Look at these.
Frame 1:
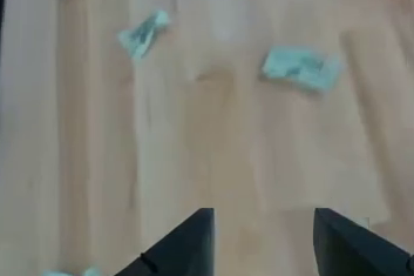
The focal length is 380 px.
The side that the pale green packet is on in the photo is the right.
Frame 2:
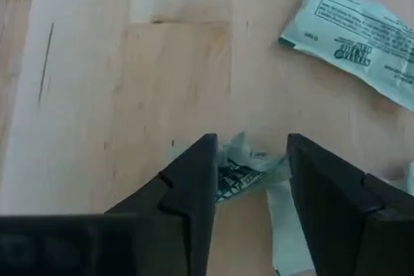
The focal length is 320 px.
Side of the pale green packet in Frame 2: right.
